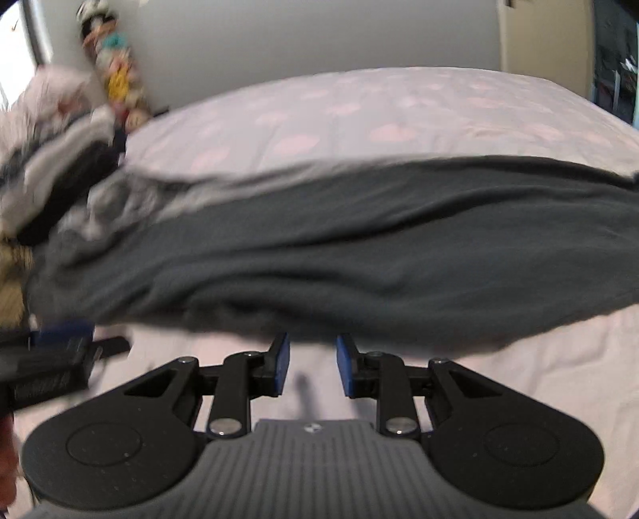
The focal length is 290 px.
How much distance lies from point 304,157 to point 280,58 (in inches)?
61.77

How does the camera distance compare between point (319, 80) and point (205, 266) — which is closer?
point (205, 266)

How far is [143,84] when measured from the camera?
160.6 cm

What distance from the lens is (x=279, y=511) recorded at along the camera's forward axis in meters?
0.035

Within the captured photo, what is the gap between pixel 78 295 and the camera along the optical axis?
26.7cm

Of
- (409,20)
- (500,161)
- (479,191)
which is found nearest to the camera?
(479,191)

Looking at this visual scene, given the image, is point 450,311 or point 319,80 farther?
point 319,80

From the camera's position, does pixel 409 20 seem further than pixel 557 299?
Yes

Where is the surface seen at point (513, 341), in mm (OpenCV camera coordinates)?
(137, 50, 170)

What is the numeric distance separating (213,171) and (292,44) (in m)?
1.538

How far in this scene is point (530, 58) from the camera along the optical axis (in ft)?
3.638

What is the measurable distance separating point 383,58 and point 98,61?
1.876 m

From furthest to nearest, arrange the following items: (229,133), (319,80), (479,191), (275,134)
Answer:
(319,80), (229,133), (275,134), (479,191)

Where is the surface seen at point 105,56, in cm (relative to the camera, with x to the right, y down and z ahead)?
(-138.2, -140.0, 123.7)

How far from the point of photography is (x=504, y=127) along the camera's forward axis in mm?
395

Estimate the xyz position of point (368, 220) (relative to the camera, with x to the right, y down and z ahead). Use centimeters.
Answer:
(4.5, -4.1, 25.0)

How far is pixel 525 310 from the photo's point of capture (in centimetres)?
17.9

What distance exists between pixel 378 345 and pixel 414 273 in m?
0.061

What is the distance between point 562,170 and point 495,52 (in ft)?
5.585

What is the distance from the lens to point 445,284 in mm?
204

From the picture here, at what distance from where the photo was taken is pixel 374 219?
0.249 metres

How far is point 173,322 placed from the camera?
0.239 m
